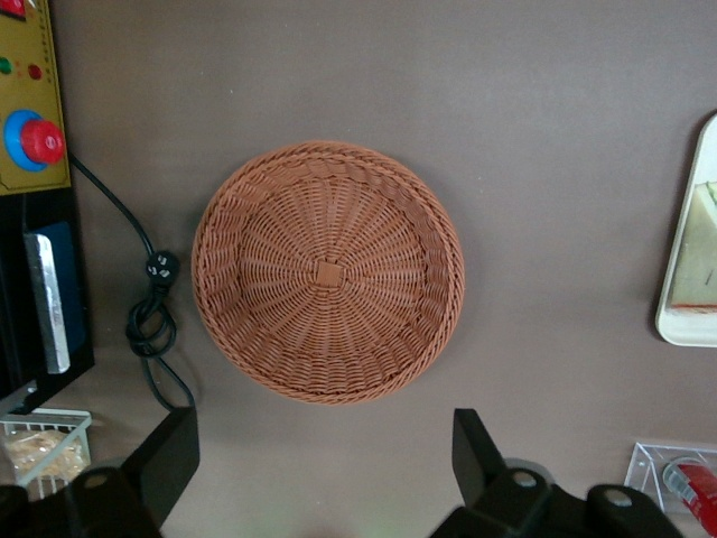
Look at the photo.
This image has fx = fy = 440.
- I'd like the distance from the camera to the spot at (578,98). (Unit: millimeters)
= 448
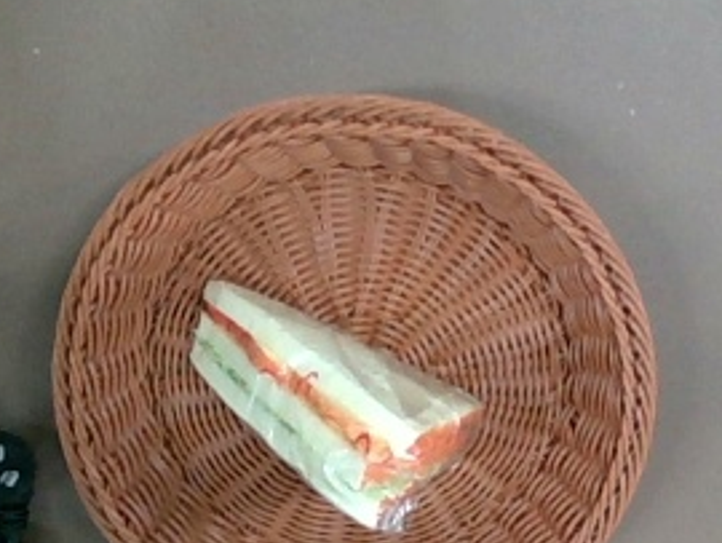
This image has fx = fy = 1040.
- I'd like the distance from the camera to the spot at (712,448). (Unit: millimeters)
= 558
